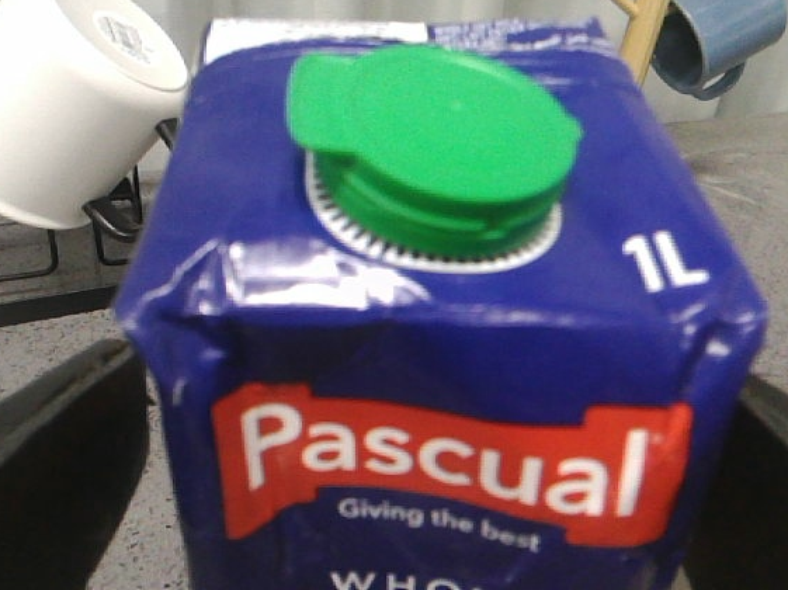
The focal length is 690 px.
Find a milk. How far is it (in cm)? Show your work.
Location: (444, 339)
Edges: (115, 304), (764, 304)
Size in the image = 764 - 115 = 649 px
Actual size ~ 5.9 cm
Distance = focal length * actual size / size in the image = 690 * 5.9 / 649 = 6.3 cm
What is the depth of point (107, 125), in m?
0.30
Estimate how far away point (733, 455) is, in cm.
7.7
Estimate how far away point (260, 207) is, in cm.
6.8
